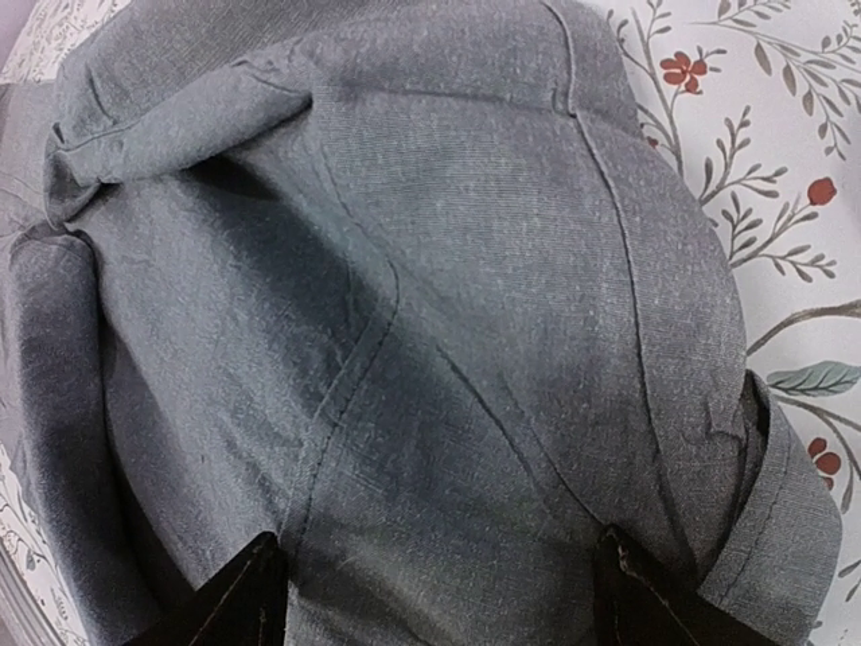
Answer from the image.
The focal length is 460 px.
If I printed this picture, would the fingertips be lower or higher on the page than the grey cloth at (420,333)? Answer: lower
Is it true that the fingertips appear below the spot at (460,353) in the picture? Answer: yes
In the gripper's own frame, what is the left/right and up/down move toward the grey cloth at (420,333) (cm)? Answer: 0.4 cm left / 4.1 cm up
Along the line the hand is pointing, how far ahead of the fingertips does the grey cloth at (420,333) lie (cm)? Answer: 3.0 cm
